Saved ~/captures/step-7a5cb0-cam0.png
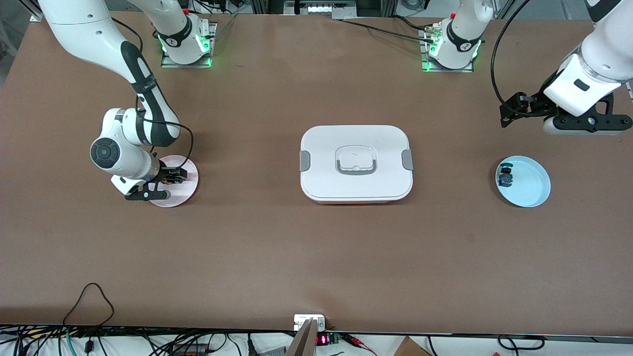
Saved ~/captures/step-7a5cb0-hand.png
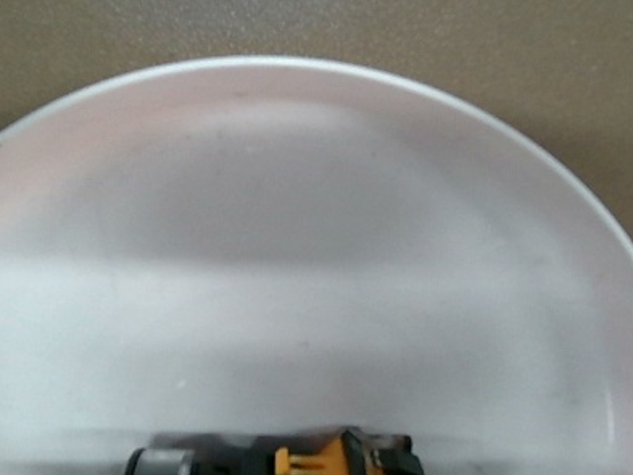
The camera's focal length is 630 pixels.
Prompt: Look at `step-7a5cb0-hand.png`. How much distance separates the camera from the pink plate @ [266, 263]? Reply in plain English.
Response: Estimated at 13.9 cm.

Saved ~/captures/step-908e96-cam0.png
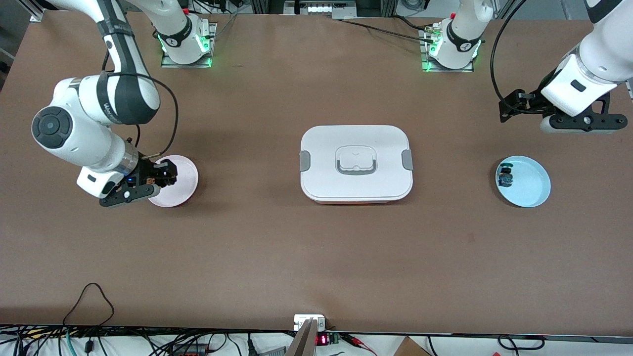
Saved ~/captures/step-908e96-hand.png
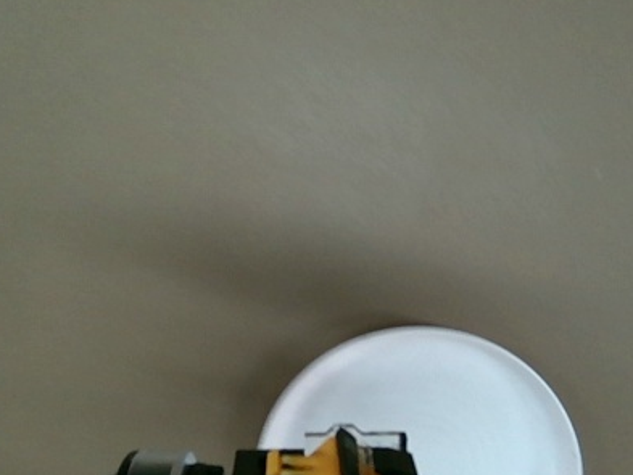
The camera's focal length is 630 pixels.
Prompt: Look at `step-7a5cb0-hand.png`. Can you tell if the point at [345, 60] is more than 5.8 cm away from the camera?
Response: Yep

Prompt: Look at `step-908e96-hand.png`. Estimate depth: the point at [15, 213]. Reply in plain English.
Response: That's 36.4 cm.

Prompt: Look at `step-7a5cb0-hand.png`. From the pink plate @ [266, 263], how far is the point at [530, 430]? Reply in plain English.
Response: I get 7.5 cm.

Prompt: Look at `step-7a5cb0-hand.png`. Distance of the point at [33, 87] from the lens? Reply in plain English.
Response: It's about 13.5 cm away.

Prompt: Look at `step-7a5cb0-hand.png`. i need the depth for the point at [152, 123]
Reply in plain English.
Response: It's about 12.7 cm away.

